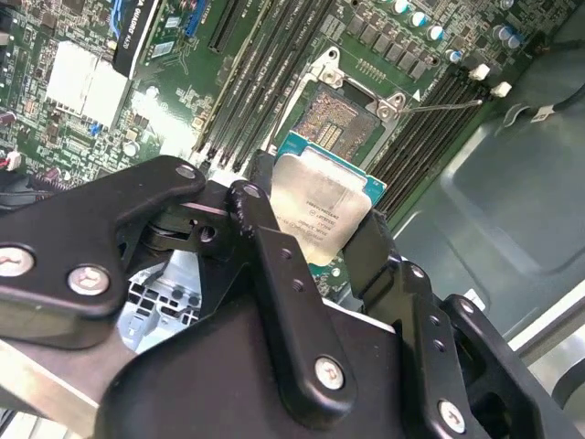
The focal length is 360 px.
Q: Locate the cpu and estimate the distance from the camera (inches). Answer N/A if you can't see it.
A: [324, 206], 5.6 in
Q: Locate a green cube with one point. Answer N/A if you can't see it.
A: N/A
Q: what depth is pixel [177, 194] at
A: ~3.7 in
